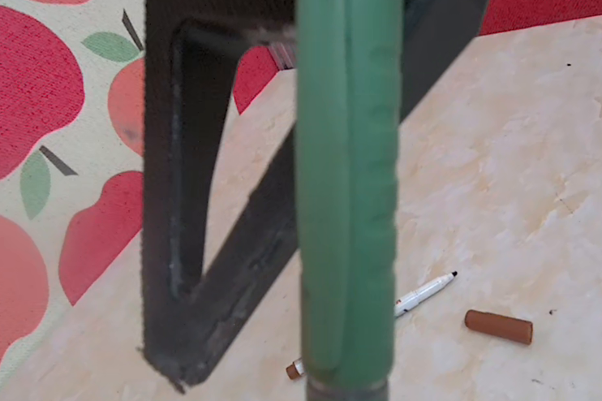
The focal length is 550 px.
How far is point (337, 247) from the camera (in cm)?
6.2
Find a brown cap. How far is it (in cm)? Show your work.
Location: (509, 327)
Edges: (465, 317), (532, 334)
Apparent size = √((532 - 465)² + (334 - 317)²) = 69 px
Actual size ≈ 4.0 cm
Distance = focal length × actual size / apparent size = 550 × 4.0 / 69 = 31.9 cm
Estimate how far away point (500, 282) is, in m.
0.356
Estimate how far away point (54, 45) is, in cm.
60.1
